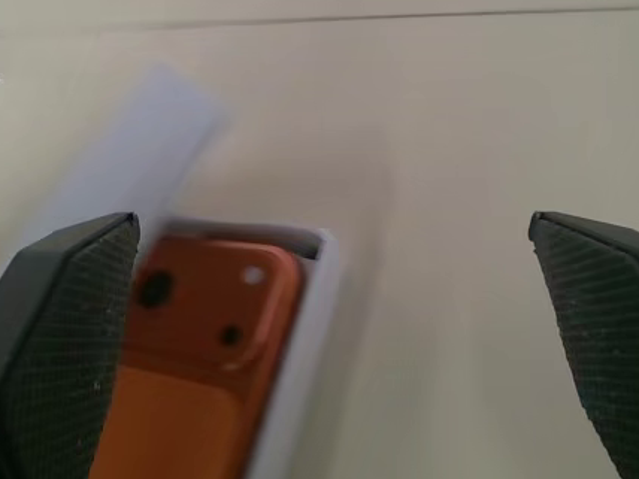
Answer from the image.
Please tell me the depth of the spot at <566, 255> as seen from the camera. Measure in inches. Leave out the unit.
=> 3.7
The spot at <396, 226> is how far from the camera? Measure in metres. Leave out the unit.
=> 0.204
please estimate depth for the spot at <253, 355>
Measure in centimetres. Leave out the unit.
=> 16.1
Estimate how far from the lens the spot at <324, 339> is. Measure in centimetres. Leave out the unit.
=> 18.8
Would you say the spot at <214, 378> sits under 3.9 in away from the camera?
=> no
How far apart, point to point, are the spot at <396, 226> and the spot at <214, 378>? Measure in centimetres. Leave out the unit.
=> 8.2
